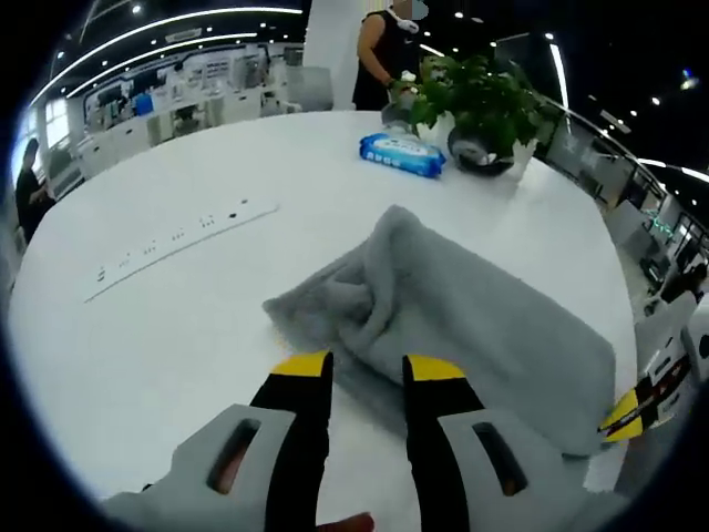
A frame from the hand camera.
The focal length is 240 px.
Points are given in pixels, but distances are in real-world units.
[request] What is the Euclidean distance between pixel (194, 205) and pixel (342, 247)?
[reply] about 219 millimetres
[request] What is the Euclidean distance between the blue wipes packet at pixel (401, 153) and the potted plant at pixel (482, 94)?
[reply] about 235 millimetres
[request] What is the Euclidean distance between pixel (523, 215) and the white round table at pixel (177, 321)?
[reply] about 555 millimetres
